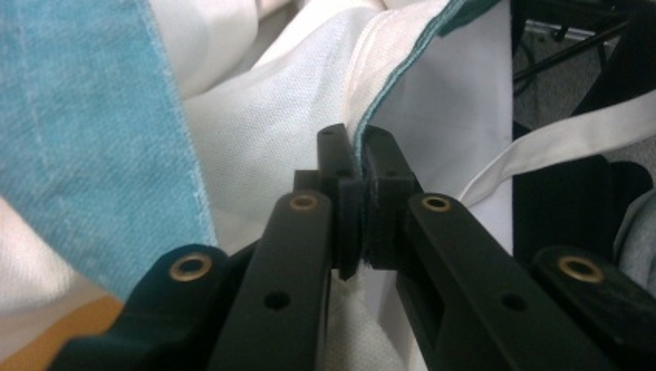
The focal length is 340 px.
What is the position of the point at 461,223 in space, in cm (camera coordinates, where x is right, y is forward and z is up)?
(2.9, 7.2, -0.8)

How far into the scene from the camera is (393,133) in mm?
204

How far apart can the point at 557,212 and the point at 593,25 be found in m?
0.505

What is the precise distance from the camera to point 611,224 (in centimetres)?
28.7

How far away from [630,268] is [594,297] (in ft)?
0.897

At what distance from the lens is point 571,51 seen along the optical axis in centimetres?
64.5

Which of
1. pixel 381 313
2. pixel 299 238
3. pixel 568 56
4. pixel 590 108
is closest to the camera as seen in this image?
pixel 299 238

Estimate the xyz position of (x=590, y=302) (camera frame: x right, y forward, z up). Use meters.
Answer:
(0.042, 0.054, -0.019)

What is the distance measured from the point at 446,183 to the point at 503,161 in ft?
0.114

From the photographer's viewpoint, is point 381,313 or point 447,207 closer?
point 447,207

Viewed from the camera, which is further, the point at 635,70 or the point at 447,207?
the point at 635,70

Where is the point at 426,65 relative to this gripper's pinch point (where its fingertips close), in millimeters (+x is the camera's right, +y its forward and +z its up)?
(60, 114, 75)

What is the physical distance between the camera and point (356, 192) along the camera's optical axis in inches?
3.43

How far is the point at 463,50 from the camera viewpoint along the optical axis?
0.737 feet

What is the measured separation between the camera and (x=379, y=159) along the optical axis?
9.5 cm

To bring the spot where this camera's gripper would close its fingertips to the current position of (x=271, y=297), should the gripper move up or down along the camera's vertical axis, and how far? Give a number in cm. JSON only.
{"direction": "down", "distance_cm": 2.3}

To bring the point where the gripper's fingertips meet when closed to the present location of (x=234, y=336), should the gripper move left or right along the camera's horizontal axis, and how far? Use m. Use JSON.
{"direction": "left", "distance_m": 0.018}

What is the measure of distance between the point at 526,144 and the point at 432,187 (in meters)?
0.061

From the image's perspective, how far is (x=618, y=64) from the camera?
31.0cm

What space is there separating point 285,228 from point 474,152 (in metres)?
0.165

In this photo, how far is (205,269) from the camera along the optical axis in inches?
2.42

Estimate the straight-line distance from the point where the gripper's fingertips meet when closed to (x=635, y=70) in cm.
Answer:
34.9

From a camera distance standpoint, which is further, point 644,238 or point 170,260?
point 644,238

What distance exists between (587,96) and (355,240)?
0.403 metres

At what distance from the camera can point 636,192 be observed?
12.27 inches

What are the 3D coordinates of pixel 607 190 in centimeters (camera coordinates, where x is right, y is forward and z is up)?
(25.7, 30.6, -0.5)

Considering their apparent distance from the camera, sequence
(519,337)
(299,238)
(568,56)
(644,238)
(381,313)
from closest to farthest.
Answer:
(519,337), (299,238), (381,313), (644,238), (568,56)
